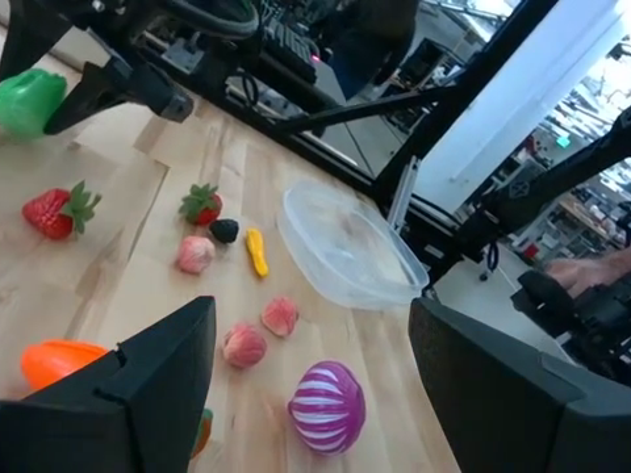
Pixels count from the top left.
where's the magenta white-striped ball @ x=326, y=407 from the tool tip, lateral vertical and depth
Use centimetres. Answer in JSON. Use signs: + is right and up and forward.
Answer: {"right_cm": 2.1, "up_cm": -13.2, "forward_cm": 11.6}
How far do I shift left or right to line up with the small pink ball @ x=195, y=258, in centimetres? Answer in JSON. Use signs: + is right.
Answer: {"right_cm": -7.4}
In the direction the fingers point, how far is the small pink ball @ x=195, y=258 ahead of the jaws, in centimetres? Answer in JSON.
Answer: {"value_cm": 21.2}
